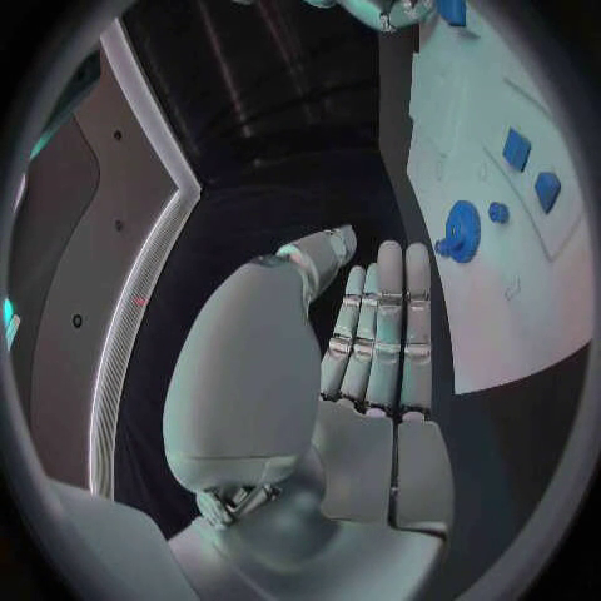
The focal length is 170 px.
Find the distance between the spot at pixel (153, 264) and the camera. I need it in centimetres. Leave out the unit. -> 105
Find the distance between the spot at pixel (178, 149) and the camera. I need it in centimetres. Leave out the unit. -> 120
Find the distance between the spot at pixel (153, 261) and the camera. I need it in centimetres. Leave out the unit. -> 105
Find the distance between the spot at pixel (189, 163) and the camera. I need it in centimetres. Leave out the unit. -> 130
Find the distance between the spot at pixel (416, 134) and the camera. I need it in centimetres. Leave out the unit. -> 23
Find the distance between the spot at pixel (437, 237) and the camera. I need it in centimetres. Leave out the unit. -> 22
